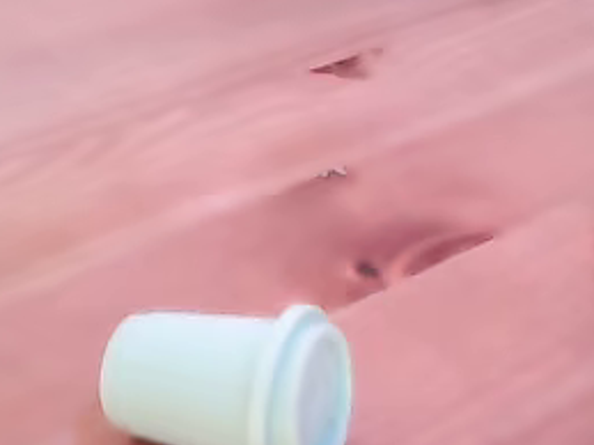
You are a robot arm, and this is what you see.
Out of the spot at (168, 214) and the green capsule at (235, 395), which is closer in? green capsule at (235, 395)
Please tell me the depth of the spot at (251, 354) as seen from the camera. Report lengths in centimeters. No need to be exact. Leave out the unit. 19
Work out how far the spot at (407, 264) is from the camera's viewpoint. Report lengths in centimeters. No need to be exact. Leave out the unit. 26
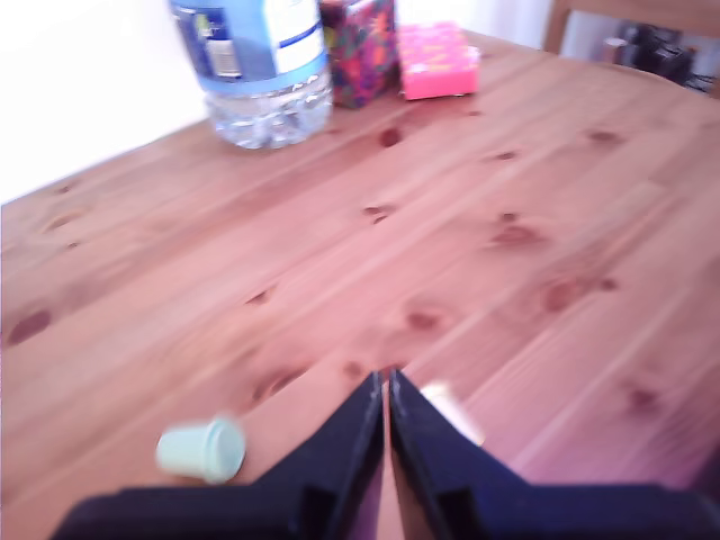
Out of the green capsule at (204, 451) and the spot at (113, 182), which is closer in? green capsule at (204, 451)
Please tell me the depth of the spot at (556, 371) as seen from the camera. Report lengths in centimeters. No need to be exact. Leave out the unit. 35
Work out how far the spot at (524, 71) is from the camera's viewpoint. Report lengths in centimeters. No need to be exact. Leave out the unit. 68
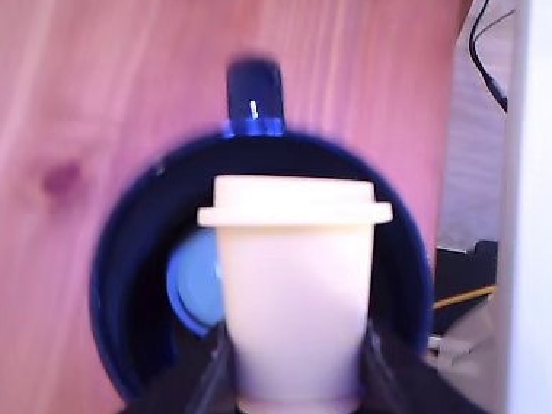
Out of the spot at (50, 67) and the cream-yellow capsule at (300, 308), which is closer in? cream-yellow capsule at (300, 308)
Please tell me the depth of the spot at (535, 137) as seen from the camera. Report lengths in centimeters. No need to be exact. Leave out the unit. 26
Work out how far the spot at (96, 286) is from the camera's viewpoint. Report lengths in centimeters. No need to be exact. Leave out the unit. 15
